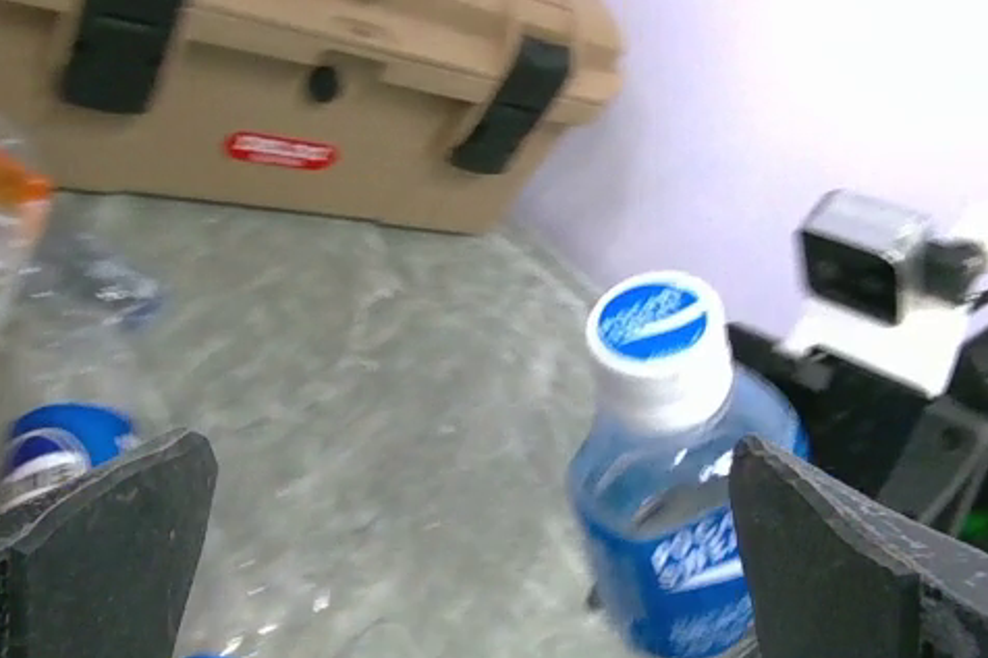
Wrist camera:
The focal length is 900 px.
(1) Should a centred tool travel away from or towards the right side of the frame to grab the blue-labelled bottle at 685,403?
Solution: Towards.
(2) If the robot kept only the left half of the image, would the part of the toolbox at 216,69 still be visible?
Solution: Yes.
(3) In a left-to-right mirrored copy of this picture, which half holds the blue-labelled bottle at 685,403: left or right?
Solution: Left.
